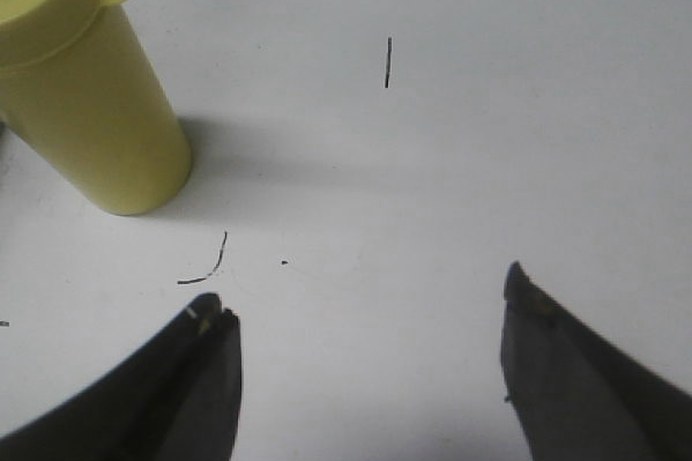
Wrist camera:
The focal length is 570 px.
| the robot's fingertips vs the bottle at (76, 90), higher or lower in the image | lower |
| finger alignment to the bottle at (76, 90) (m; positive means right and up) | [-0.106, 0.027] |
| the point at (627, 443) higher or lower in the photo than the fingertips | lower |
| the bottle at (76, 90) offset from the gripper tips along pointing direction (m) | 0.108 |
